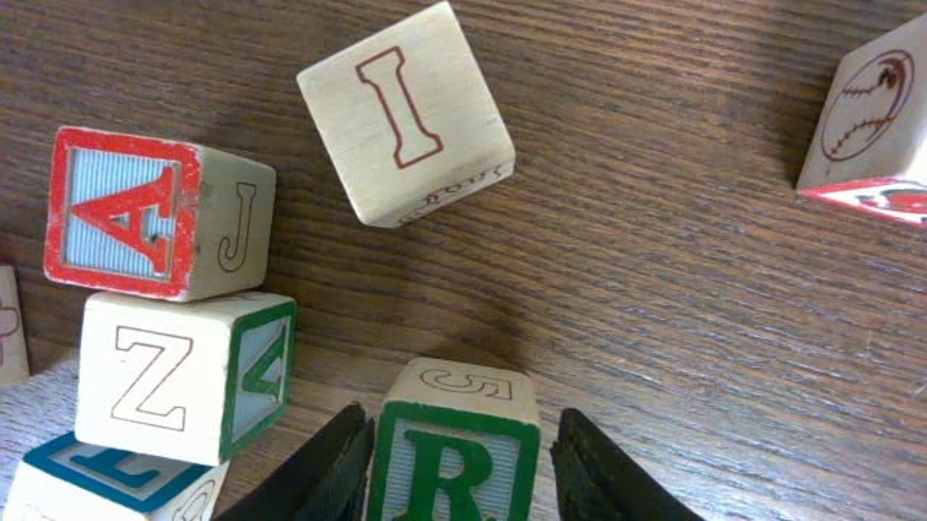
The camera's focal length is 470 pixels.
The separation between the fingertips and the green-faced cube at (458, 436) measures 1 cm.
